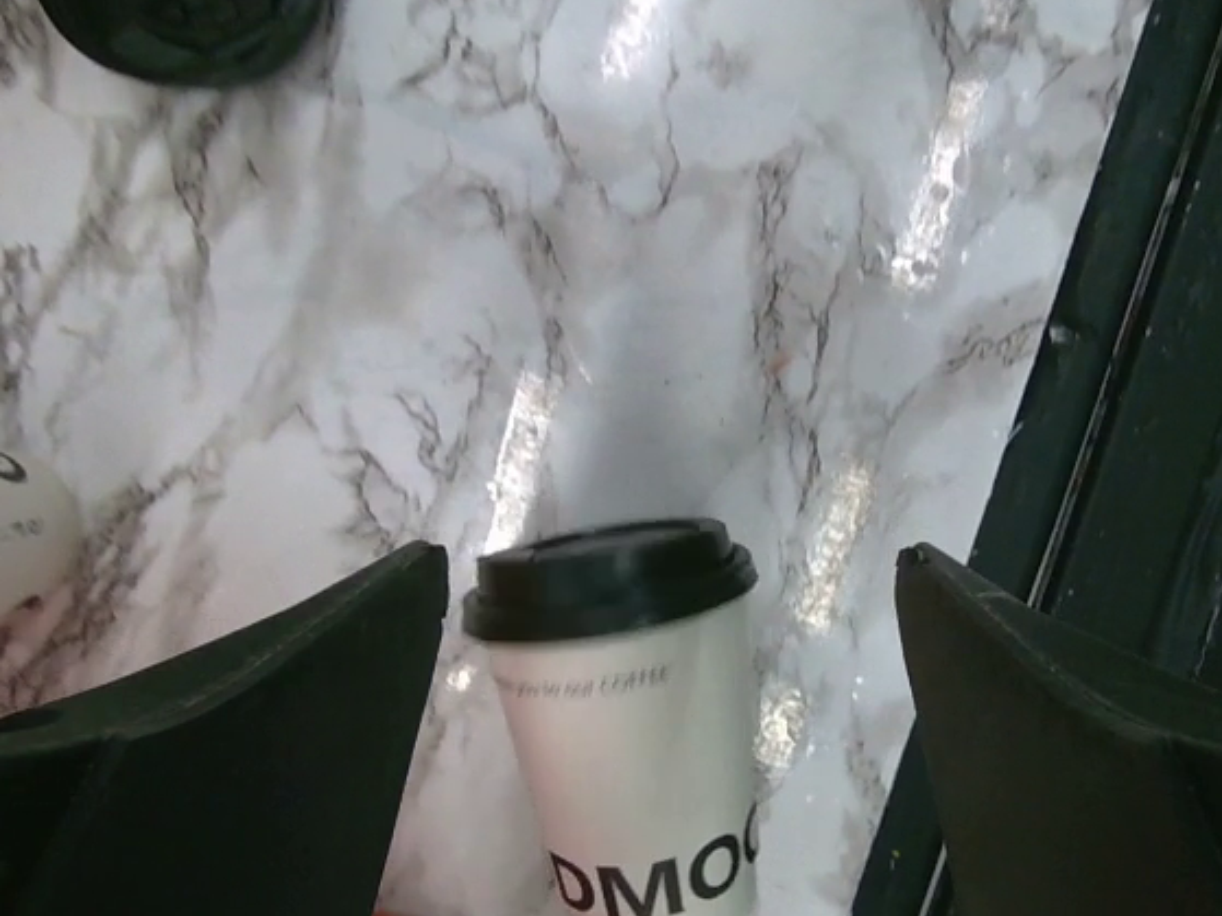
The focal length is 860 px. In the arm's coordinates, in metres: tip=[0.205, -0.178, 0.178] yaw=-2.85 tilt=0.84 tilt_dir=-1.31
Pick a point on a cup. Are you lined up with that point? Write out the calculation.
Cup: pixel (615, 628)
Going straight down, the gripper lands at: (673, 489)
Offset right in the picture ≈ -0.013 m
Offset up in the picture ≈ -0.025 m
Picture right, in the arm's axes = (cos(yaw), sin(yaw)) = (cos(-2.85), sin(-2.85)) = (-0.958, -0.287)
Picture up, in the arm's axes = (-sin(yaw), cos(yaw)) = (0.287, -0.958)
Move = offset right * picture right + offset up * picture up = -0.013 * (-0.958, -0.287) + (-0.025) * (0.287, -0.958) = (0.005, 0.028) m
New position = tip + move = (0.205, -0.178) + (0.005, 0.028) = (0.210, -0.150) m
Length of the move = sqrt(0.005^2 + 0.028^2) = 0.028 m
Lined up (within 0.02 m)? 0.028 >= 0.02, so no
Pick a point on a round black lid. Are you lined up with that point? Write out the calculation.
Round black lid: pixel (171, 1)
Going straight down, the gripper lands at: (673, 489)
Offset right in the picture ≈ -0.167 m
Offset up in the picture ≈ 0.166 m
Picture right, in the arm's axes = (cos(yaw), sin(yaw)) = (cos(-2.85), sin(-2.85)) = (-0.958, -0.287)
Picture up, in the arm's axes = (-sin(yaw), cos(yaw)) = (0.287, -0.958)
Move = offset right * picture right + offset up * picture up = -0.167 * (-0.958, -0.287) + 0.166 * (0.287, -0.958) = (0.208, -0.111) m
New position = tip + move = (0.205, -0.178) + (0.208, -0.111) = (0.413, -0.289) m
Length of the move = sqrt(0.208^2 + (-0.111)^2) = 0.236 m
Lined up (within 0.02 m)? 0.236 >= 0.02, so no
